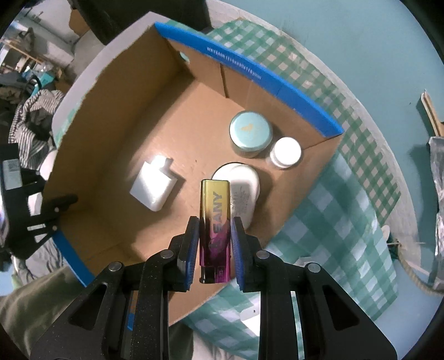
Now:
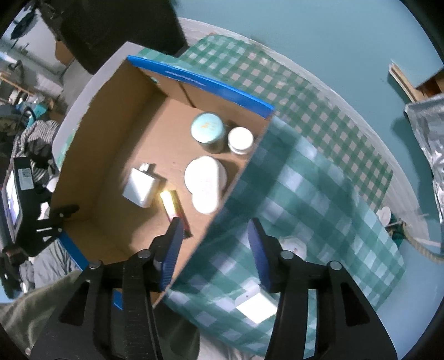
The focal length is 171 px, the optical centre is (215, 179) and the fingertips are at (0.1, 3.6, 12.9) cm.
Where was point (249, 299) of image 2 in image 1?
[256, 315]
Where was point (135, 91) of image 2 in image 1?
[158, 67]
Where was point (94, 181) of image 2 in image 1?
[97, 169]
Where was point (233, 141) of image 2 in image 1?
[278, 152]
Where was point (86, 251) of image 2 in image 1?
[81, 249]
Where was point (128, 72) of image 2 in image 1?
[153, 42]
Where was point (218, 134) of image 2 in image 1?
[263, 142]
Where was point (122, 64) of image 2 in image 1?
[147, 31]
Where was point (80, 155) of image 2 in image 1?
[82, 135]
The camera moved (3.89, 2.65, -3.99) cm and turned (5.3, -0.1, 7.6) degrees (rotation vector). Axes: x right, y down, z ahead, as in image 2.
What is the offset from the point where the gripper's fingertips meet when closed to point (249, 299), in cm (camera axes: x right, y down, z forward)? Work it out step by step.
Same point in image 1: (256, 315)
Lens distortion: too large to triangulate
Estimated depth ≈ 21.1 cm
Right of the camera ≈ 5.2 cm
Down from the camera ≈ 18.6 cm
From the fingertips = (right, down, depth) − fingertips = (5.2, 18.6, 21.1) − (0.1, 3.6, 12.9) = (5.1, 15.0, 8.2) cm
Between the fingers? no
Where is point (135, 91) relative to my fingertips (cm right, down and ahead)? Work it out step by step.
Same point in image 1: (158, 67)
Lens distortion: too large to triangulate
Estimated depth ≈ 23.7 cm
Right of the camera ≈ -13.3 cm
Down from the camera ≈ -14.7 cm
From the fingertips = (right, down, depth) − fingertips = (-13.3, -14.7, 23.7) − (0.1, 3.6, 12.9) = (-13.4, -18.3, 10.8) cm
Between the fingers? no
